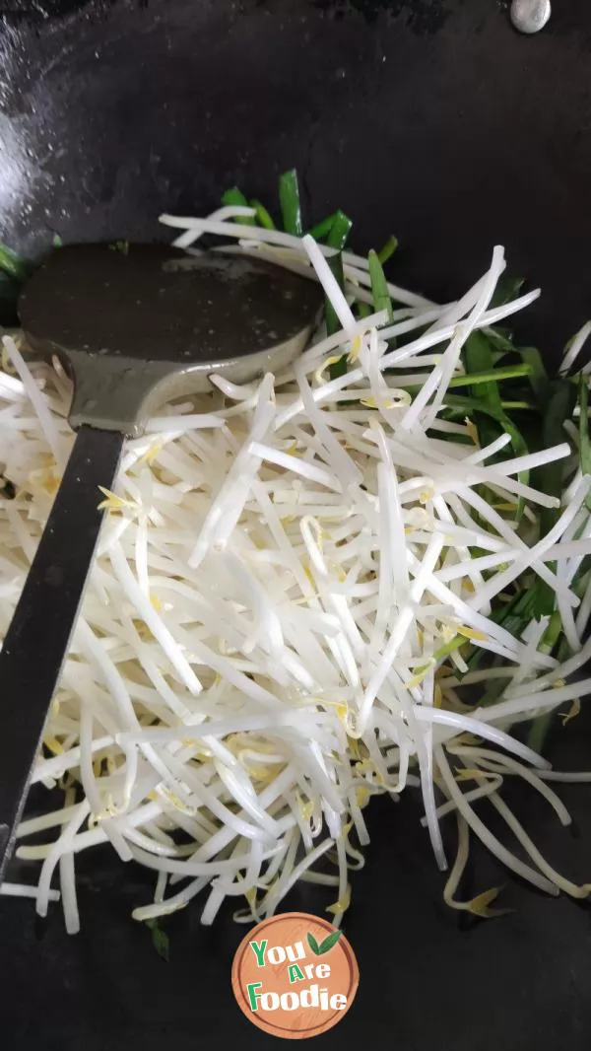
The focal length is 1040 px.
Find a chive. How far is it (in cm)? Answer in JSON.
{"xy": [505, 427], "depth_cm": 34.7}
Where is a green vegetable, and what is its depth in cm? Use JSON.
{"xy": [486, 378], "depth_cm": 34.8}
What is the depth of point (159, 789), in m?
0.331
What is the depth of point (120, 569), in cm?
32.4
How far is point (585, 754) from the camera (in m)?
0.332
